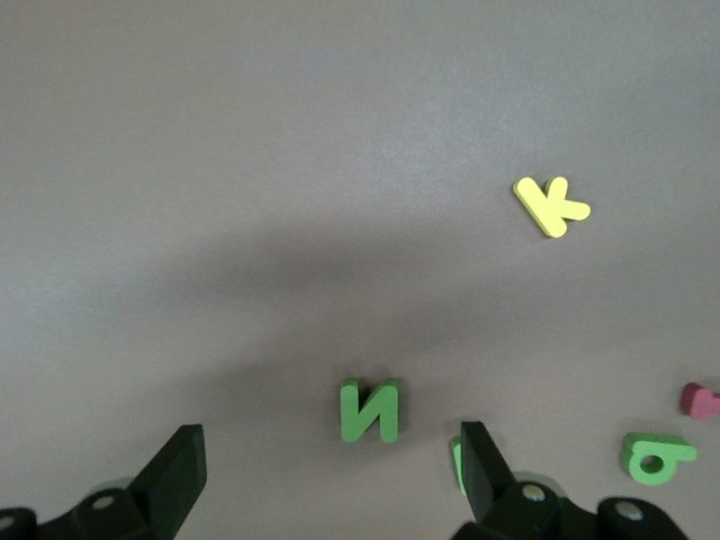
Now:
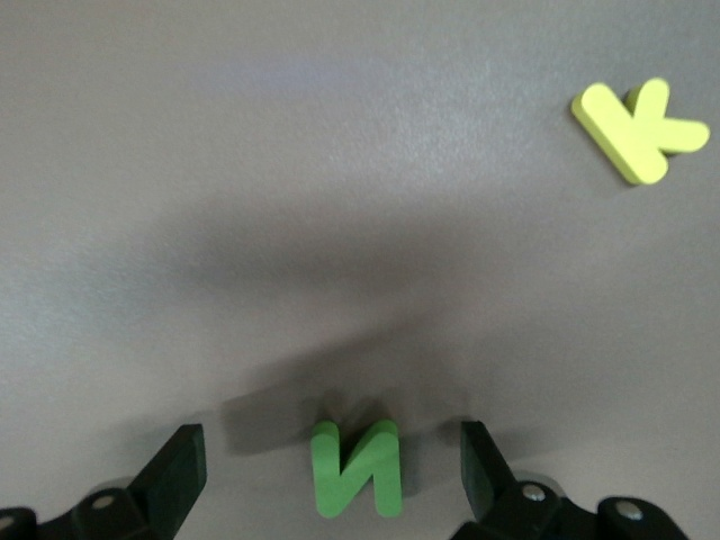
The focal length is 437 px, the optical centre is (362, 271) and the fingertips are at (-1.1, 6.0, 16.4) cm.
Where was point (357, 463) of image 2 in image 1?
[370, 406]
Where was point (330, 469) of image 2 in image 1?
[351, 409]
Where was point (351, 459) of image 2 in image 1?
[366, 403]
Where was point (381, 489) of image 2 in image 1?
[385, 424]
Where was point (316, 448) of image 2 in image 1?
[343, 395]
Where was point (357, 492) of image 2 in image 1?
[368, 425]
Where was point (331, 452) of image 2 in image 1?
[353, 398]
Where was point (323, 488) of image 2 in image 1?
[346, 422]
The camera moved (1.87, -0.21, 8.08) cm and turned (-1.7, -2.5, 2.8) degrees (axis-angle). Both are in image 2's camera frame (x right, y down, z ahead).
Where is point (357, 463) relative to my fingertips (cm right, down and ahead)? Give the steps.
Match in image 1: (370, 406)
Lens distortion: small
Corrected for the turn = (370, 406) rotated by (1.7, 2.5, -2.8) degrees = (395, 391)
Disparity in y = 391 − 463 = -72 px
Pixels from centre = 391 − 271 = 120 px
Depth = (focal length × move down − pixels from centre × move ahead) ÷ disparity = (437 × (-0.21) − 120 × 8.08) ÷ (-72) = (-91.77 − 969.6) ÷ (-72) = -1061.37 ÷ (-72) = 14.7 cm
Right of the camera = (x − centre x) × depth ÷ focal length = (357 − 362) × 14.7 ÷ 437 = -0.2 cm
Down from the camera = (y − centre y) × depth ÷ focal length = (463 − 271) × 14.7 ÷ 437 = 6.5 cm
From the fingertips = (right, down, depth) − fingertips = (-0.2, 6.5, 14.7) − (-1.1, 6.0, 16.4) = (0.9, 0.5, -1.7) cm
Between the fingers? yes
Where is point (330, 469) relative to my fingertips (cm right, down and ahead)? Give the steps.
Match in image 1: (351, 409)
Lens distortion: small
Corrected for the turn = (351, 409) rotated by (1.7, 2.5, -2.8) degrees = (376, 395)
Disparity in y = 395 − 469 = -74 px
Pixels from centre = 395 − 271 = 124 px
Depth = (focal length × move down − pixels from centre × move ahead) ÷ disparity = (437 × (-0.21) − 124 × 8.08) ÷ (-74) = (-91.77 − 1001.92) ÷ (-74) = -1093.69 ÷ (-74) = 14.8 cm
Right of the camera = (x − centre x) × depth ÷ focal length = (330 − 362) × 14.8 ÷ 437 = -1.1 cm
Down from the camera = (y − centre y) × depth ÷ focal length = (469 − 271) × 14.8 ÷ 437 = 6.7 cm
From the fingertips = (right, down, depth) − fingertips = (-1.1, 6.7, 14.8) − (-1.1, 6.0, 16.4) = (0.0, 0.7, -1.6) cm
Between the fingers? yes
